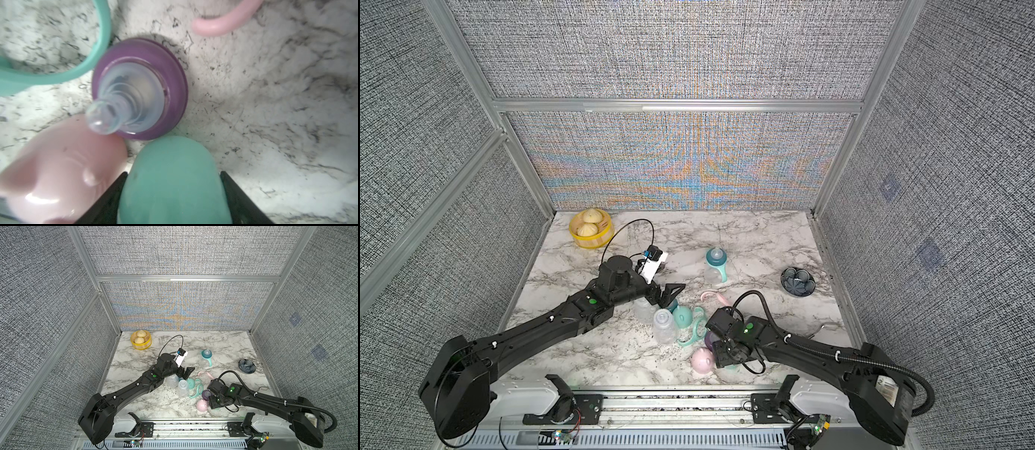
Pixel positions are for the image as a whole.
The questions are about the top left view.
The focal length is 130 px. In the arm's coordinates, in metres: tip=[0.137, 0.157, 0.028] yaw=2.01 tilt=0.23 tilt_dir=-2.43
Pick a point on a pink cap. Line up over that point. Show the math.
Pink cap: at (64, 169)
Spot straight below the gripper: (176, 161)
Error right in the image ≈ -0.062 m
Error up in the image ≈ 0.023 m (as if seen from straight overhead; perspective puts the point's pixel below the landing spot)
Image right, in the arm's axes = (cos(yaw), sin(yaw)) = (cos(2.01), sin(2.01)) = (-0.425, 0.905)
Image up, in the arm's axes = (-sin(yaw), cos(yaw)) = (-0.905, -0.425)
Move = error right × image right + error up × image up = -0.062 × (-0.425, 0.905) + 0.023 × (-0.905, -0.425) = (0.006, -0.066) m
Goal = tip + move = (0.137, 0.157) + (0.006, -0.066) = (0.143, 0.091) m
Distance to move = √(0.006² + (-0.066)²) = 0.066 m
Lined up before the move (within 0.02 m)? 0.066 ≥ 0.02, so no
